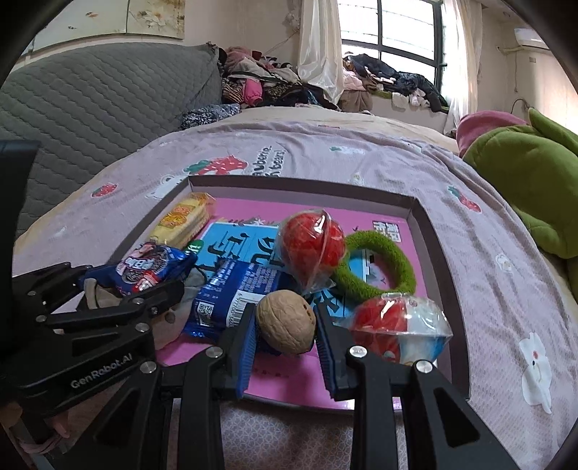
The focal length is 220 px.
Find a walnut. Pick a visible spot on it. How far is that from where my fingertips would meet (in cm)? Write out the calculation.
Where the fingertips would meet: at (288, 314), depth ≈ 12.9 cm
Walnut: at (285, 319), depth ≈ 10.0 cm
Ahead = object depth - fingertip depth = 10.0 - 12.9 = -2.9 cm
Right of the fingertips ≈ -0.2 cm
Down from the fingertips ≈ -0.6 cm
Distance = √(ahead² + right² + down²) = √((-2.9)² + (-0.2)² + (-0.6)²) = 3.0 cm
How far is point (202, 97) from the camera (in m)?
1.016
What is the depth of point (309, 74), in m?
1.569
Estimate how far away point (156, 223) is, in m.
0.226
